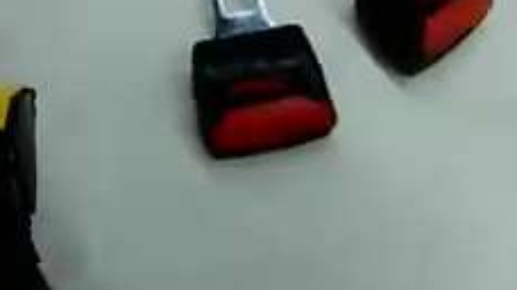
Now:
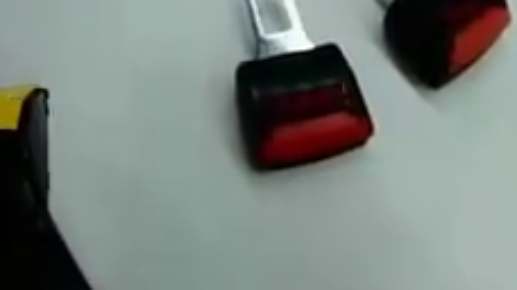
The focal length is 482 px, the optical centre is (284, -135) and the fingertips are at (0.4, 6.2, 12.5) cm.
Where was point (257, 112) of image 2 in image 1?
[213, 94]
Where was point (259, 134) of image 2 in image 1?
[215, 119]
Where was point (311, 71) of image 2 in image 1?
[271, 52]
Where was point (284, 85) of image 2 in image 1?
[242, 66]
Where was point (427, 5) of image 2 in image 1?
out of view
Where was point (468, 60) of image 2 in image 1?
[446, 45]
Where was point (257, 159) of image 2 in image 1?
[213, 146]
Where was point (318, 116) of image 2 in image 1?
[278, 101]
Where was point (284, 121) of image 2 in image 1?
[242, 105]
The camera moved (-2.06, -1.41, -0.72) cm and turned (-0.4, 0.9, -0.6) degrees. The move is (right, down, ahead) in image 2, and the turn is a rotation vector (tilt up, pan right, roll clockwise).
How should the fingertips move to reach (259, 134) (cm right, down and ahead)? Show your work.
Same point in image 1: (215, 119)
Lens distortion: too large to triangulate
Depth by eye ≈ 17.4 cm
Right of the camera ≈ -1.0 cm
Down from the camera ≈ 11.0 cm
Offset = (right, down, depth) − fingertips = (-1.0, 11.0, 17.4) − (0.4, 6.2, 12.5) = (-1.4, 4.8, 4.9) cm
Between the fingers? no
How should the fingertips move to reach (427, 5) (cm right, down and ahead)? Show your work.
Same point in image 1: out of view, so can't triangulate
Depth by eye ≈ 21.7 cm
Right of the camera ≈ 6.9 cm
Down from the camera ≈ 6.7 cm
Offset = (right, down, depth) − fingertips = (6.9, 6.7, 21.7) − (0.4, 6.2, 12.5) = (6.5, 0.5, 9.2) cm
Between the fingers? no
